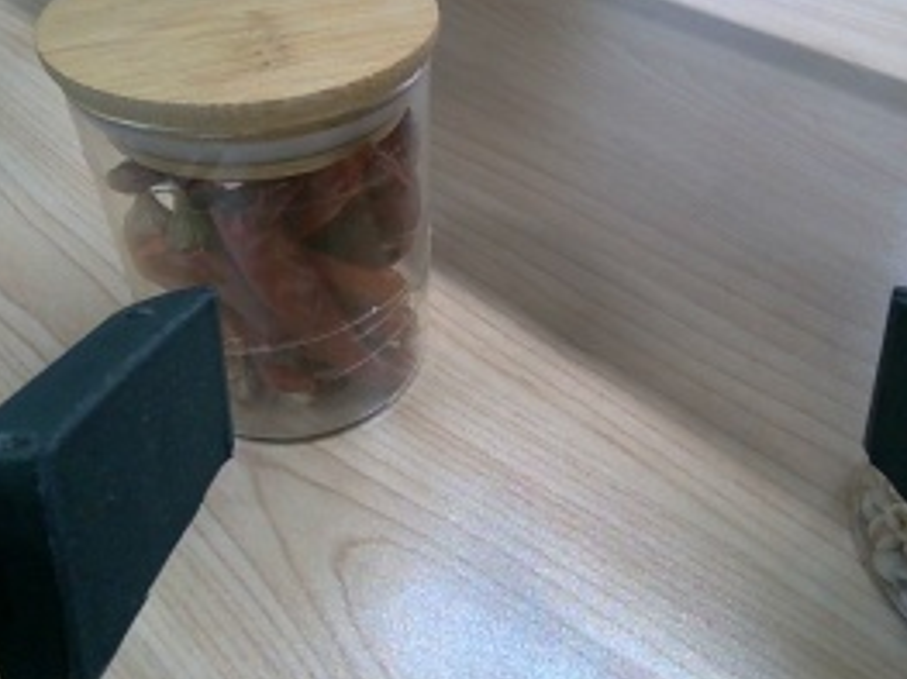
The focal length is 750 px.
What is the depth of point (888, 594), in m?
0.14
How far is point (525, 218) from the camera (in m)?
0.23
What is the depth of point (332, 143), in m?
0.12
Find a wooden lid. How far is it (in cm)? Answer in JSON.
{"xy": [243, 39], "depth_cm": 12.2}
